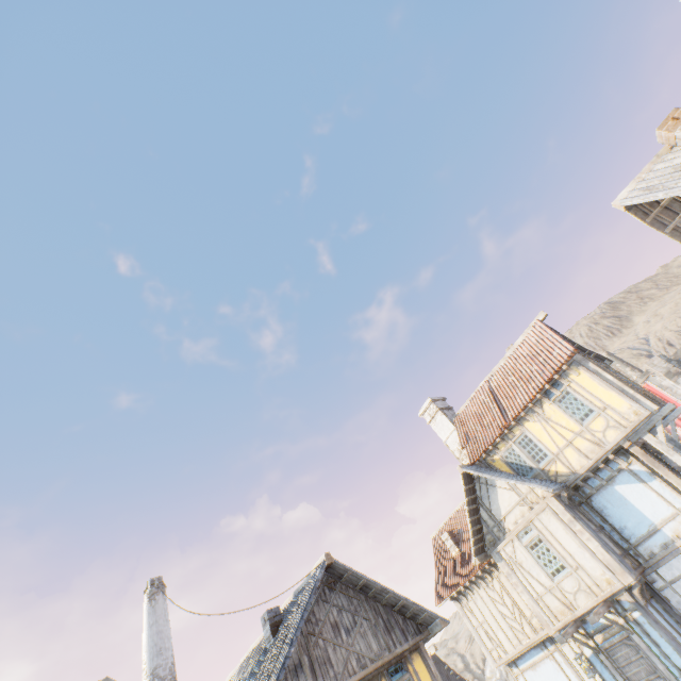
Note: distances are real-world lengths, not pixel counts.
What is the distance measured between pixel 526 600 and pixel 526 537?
2.37 m

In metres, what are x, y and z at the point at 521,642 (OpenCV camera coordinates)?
(7.70, 12.81, 14.46)

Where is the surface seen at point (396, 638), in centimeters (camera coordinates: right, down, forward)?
(176, 940, 1072)

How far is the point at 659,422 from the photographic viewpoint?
11.7 meters

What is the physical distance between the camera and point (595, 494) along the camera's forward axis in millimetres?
12859

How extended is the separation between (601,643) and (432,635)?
5815 millimetres

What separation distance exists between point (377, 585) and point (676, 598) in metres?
9.54

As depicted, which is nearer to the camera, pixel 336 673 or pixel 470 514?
pixel 336 673

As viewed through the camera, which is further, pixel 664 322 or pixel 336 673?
pixel 664 322

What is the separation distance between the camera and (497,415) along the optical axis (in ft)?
51.0

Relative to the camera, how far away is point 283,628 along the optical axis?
1057 centimetres

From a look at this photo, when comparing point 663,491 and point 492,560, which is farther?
point 492,560

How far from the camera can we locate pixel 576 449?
1301 cm

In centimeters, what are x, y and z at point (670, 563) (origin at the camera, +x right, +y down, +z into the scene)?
(1077, 727, 1110)

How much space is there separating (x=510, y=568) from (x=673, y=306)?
9021 centimetres

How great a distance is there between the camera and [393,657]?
33.4ft

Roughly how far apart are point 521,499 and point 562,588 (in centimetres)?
304

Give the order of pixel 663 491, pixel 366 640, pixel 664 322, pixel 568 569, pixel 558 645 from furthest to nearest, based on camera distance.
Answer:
1. pixel 664 322
2. pixel 558 645
3. pixel 568 569
4. pixel 663 491
5. pixel 366 640

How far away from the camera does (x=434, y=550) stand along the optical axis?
19.9 metres

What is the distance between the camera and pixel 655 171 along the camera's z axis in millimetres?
8031

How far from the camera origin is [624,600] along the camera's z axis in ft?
36.7

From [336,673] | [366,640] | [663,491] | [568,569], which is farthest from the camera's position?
[568,569]

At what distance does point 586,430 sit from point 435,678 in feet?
32.0
